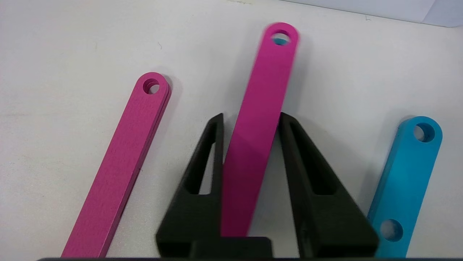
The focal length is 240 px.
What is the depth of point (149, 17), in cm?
13.9
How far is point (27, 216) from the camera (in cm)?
12.0
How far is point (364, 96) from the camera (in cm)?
12.6
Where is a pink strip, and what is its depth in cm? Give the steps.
Location: (258, 120)
Endpoints: (235, 124), (274, 135)
Apparent size = √((274 − 235)² + (135 − 124)²) = 41 px
True size ≈ 1.9 cm
Depth = focal length × true size / apparent size = 240 × 1.9 / 41 = 11.1 cm
